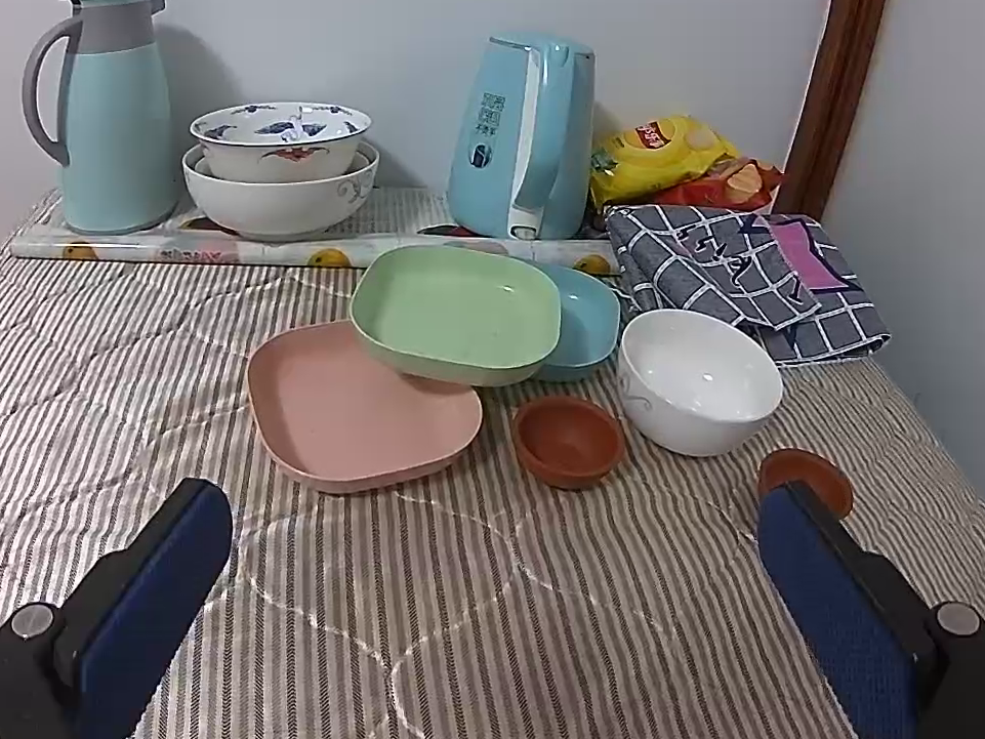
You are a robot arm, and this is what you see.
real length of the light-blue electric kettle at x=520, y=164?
7.7 inches
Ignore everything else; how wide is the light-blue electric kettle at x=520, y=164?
5.1 inches
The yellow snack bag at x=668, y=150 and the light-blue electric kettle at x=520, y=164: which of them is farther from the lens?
the yellow snack bag
